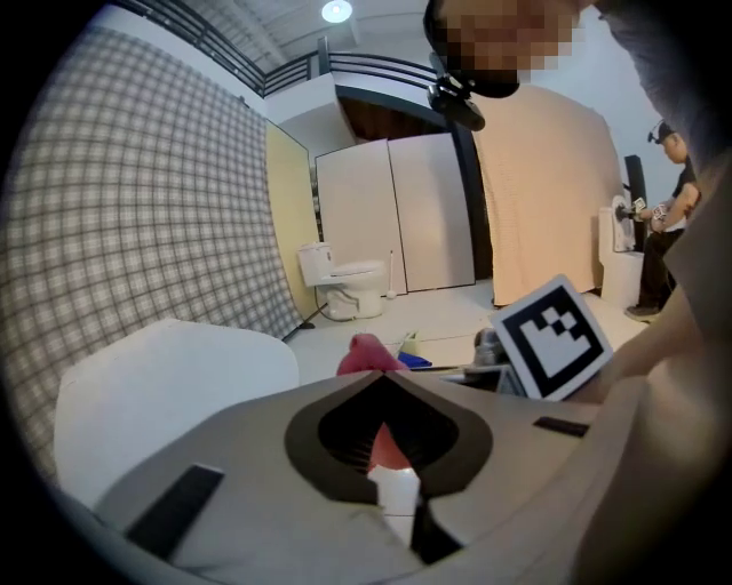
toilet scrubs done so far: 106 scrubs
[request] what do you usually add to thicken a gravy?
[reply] flour or cornstarch
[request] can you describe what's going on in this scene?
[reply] it's a fisheye view of a bright indoor space set up like a bathroom, with a white toilet near some pale panels and a plaid wall covering on the left. a person in dark clothes is over on the right by another white fixture, and part of someone else is close to the camera. a marker tag sticks up in front, and there's a black railing up high.
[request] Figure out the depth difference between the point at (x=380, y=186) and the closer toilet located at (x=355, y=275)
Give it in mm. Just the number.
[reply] 404
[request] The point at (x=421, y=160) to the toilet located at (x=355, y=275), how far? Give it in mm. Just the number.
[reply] 1417
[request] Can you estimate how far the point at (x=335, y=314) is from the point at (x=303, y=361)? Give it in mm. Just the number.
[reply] 559
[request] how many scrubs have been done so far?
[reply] 106 scrubs have been done so far.
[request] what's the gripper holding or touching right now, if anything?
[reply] something pinkish-red, it looks like
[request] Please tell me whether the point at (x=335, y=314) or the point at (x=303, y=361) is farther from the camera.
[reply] point at (x=335, y=314)
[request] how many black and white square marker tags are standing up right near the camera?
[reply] just one
